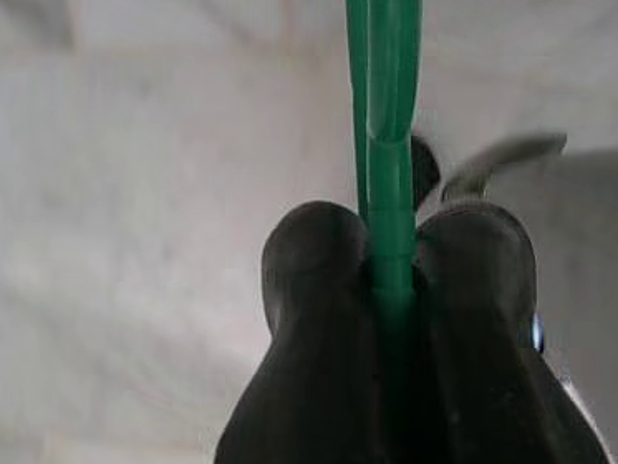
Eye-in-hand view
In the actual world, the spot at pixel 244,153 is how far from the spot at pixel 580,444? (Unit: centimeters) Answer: Around 56.4 cm
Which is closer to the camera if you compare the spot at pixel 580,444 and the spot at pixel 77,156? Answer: The spot at pixel 580,444
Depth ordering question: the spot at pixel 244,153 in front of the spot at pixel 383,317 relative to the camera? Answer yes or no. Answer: No
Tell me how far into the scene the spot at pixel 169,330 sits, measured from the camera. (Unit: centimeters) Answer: Around 64.1 cm
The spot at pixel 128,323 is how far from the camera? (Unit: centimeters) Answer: Around 64.3 cm
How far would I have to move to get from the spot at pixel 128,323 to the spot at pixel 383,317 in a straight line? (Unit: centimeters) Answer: Around 59.7 cm
